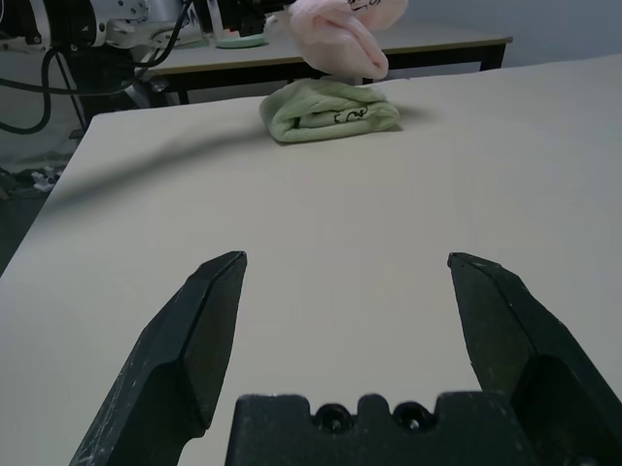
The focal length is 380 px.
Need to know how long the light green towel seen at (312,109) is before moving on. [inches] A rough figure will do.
7
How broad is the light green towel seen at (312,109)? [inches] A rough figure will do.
3
